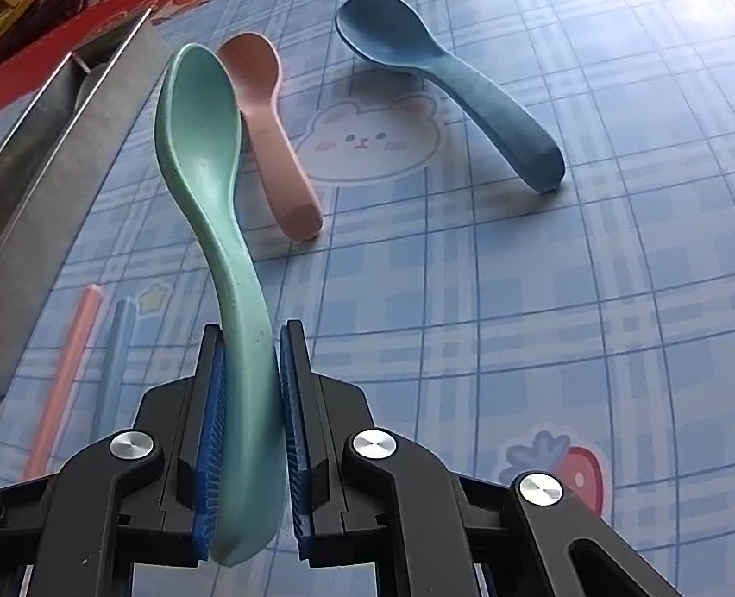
- the spot at x=68, y=12 further from lens than the spot at x=538, y=47
Answer yes or no.
- yes
- the spot at x=538, y=284 further from lens than the spot at x=347, y=34
Answer yes or no.
- no
- the spot at x=97, y=367 further from lens than the spot at x=117, y=500
Answer yes or no.
- yes
- Looking at this photo, what's the depth of the spot at x=63, y=143, in cm?
- 24.1 centimetres
- Can you measure the spot at x=68, y=12 to the spot at x=117, y=500, in cm?
- 98.6 centimetres
- If you stretched a string from the spot at x=63, y=143 straight to the spot at x=347, y=34, how long would it be, in cm?
- 16.0 centimetres
- Find the distance between the spot at x=538, y=284 and the spot at x=538, y=47. Use cm.
- 11.3 centimetres
